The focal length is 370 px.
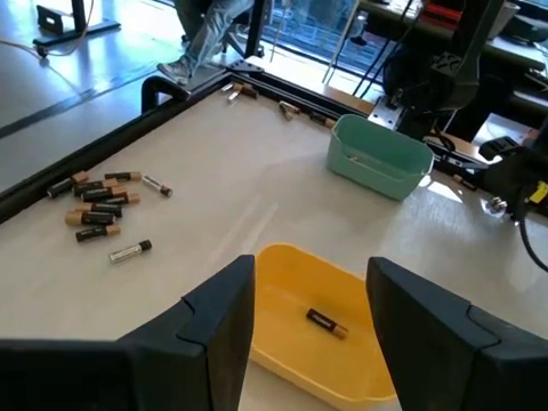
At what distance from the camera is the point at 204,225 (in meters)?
0.438

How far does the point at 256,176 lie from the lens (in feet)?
1.746

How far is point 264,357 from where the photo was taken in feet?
0.995

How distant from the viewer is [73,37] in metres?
2.825

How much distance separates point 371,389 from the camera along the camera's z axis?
1.079 ft

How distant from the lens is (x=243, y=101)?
0.691m

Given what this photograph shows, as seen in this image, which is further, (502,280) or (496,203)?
(496,203)

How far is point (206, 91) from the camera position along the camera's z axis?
0.669 meters

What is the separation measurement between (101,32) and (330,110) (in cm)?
300.5

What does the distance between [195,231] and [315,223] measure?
6.20 inches

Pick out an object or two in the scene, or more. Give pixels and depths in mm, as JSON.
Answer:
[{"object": "green tray", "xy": [378, 156], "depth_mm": 633}]

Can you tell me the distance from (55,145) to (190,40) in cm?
148.7

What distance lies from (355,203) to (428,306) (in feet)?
1.561

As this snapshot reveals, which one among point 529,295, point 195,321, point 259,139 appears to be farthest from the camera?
point 259,139

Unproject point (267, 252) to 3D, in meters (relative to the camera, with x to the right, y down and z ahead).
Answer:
(-0.006, 0.046, 0.356)

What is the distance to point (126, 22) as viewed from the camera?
3264 mm

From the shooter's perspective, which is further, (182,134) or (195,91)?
(195,91)

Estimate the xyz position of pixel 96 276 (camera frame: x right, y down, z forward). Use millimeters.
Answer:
(-173, 69, 353)
